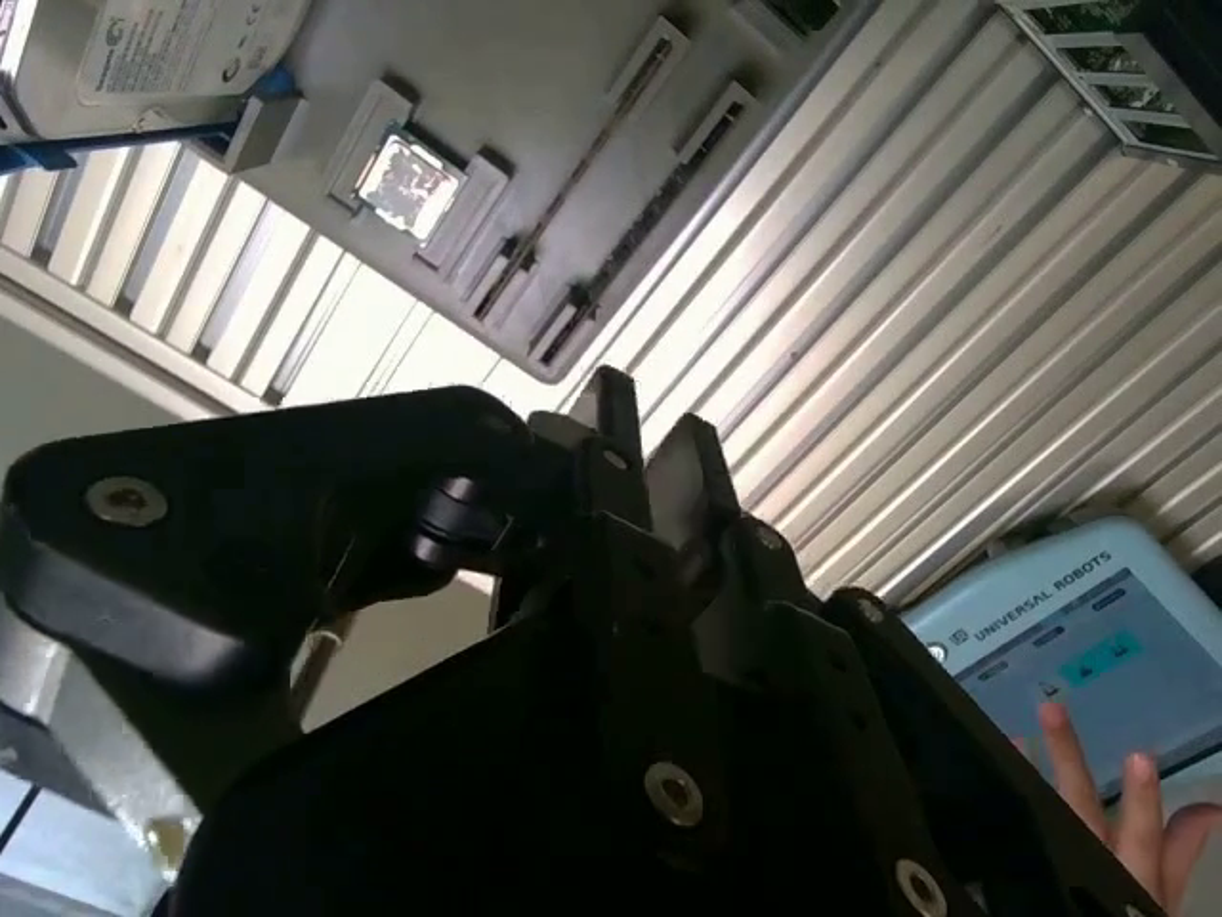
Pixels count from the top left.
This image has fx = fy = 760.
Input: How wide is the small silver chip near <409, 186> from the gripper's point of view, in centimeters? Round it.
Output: 4
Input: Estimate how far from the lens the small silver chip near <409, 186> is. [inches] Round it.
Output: 12
